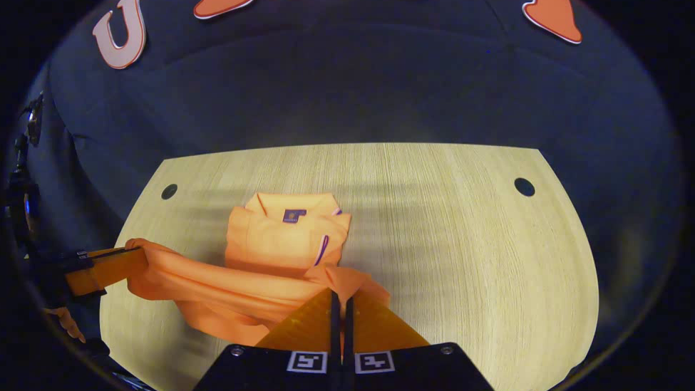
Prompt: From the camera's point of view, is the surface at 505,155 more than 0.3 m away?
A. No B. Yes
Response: B. Yes

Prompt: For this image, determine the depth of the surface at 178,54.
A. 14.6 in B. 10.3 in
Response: B. 10.3 in

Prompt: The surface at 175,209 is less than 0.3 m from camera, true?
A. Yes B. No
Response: B. No

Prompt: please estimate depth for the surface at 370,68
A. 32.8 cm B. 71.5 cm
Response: A. 32.8 cm

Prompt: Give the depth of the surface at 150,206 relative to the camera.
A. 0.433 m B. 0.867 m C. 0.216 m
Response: A. 0.433 m

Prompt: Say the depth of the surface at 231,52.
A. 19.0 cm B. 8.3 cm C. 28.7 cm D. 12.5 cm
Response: C. 28.7 cm

